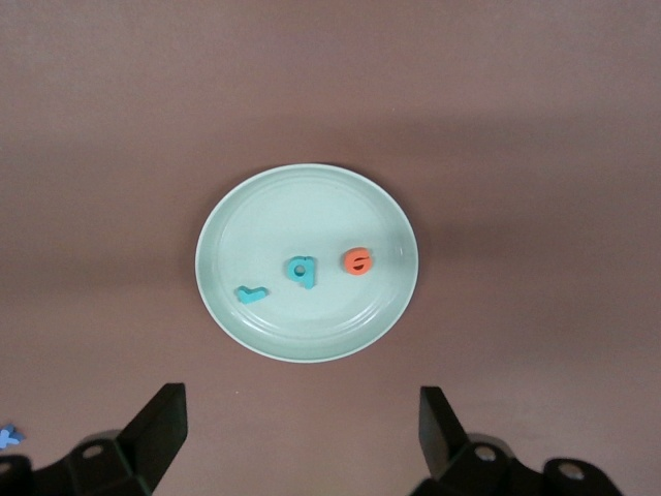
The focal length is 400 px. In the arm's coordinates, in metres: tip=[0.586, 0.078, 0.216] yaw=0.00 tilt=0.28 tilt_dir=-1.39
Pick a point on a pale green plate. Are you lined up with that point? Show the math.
Pale green plate: at (315, 211)
Going straight down, the gripper lands at: (306, 225)
Gap right in the picture ≈ 0.008 m
Gap up in the picture ≈ 0.014 m
Picture right, in the arm's axes = (cos(yaw), sin(yaw)) = (cos(0.00), sin(0.00)) = (1.000, 0.000)
Picture up, in the arm's axes = (-sin(yaw), cos(yaw)) = (0.000, 1.000)
Move = gap right * picture right + gap up * picture up = 0.008 * (1.000, 0.000) + 0.014 * (0.000, 1.000) = (0.008, 0.014) m
Target = tip + move = (0.586, 0.078) + (0.008, 0.014) = (0.594, 0.092) m
Length of the move = sqrt(0.008^2 + 0.014^2) = 0.016 m
Lined up (within 0.02 m)? 0.016 < 0.02, so yes
